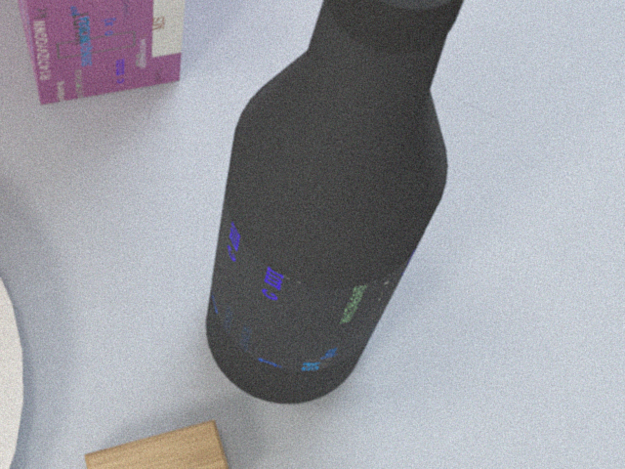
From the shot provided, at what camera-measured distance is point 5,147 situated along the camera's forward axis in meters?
0.486

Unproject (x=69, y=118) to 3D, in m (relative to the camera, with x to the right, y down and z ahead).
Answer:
(-0.095, -0.045, 0.494)

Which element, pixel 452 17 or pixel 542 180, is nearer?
pixel 452 17

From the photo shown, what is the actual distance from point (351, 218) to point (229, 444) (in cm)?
15.4

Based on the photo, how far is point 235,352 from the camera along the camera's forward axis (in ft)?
1.412

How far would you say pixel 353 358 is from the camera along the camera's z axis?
434 millimetres

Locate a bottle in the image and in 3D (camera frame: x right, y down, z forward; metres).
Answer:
[328,197], at (0.004, -0.009, 0.319)

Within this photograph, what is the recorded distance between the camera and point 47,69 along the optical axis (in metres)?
0.473

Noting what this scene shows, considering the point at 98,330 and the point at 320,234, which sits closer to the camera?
the point at 320,234

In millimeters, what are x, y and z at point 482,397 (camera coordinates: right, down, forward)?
(63, 61, 469)

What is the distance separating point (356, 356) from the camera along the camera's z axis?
43.7 centimetres

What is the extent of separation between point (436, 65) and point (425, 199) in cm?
5.4

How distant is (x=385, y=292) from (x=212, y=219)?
0.412 feet

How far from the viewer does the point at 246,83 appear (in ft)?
1.677

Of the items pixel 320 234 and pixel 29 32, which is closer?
pixel 320 234

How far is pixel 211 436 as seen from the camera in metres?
0.438

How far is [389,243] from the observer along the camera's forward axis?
0.335 m

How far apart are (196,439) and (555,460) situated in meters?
0.132
